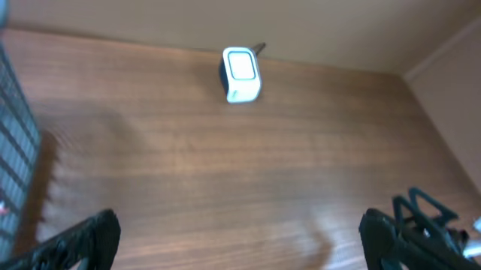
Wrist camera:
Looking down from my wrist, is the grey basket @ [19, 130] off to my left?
Yep.
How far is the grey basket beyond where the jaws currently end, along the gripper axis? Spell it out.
Twenty-four centimetres.
